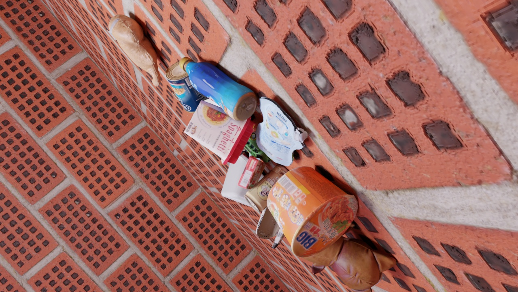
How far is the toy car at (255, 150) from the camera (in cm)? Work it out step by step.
Opposite edges: (251, 133), (268, 162)
True span ≈ 8.0 cm
Span in the image = sqrt((268 - 251)^2 + (162 - 133)^2) = 34 px
Focal length ≈ 370 px
Depth = focal length * true span / span in the image = 370 * 8.0 / 34 = 87.1 cm
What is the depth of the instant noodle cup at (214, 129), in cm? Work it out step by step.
Opposite edges: (191, 117), (244, 146)
True span ≈ 13.0 cm
Span in the image = sqrt((244 - 191)^2 + (146 - 117)^2) = 60 px
Depth = focal length * true span / span in the image = 370 * 13.0 / 60 = 80.2 cm
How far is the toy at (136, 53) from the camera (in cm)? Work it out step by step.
Opposite edges: (110, 18), (159, 82)
True span ≈ 23.2 cm
Span in the image = sqrt((159 - 110)^2 + (82 - 18)^2) = 81 px
Depth = focal length * true span / span in the image = 370 * 23.2 / 81 = 106.0 cm
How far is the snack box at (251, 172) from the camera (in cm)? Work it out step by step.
Opposite edges: (258, 158), (245, 188)
True span ≈ 8.1 cm
Span in the image = sqrt((258 - 245)^2 + (188 - 158)^2) = 33 px
Depth = focal length * true span / span in the image = 370 * 8.1 / 33 = 90.8 cm
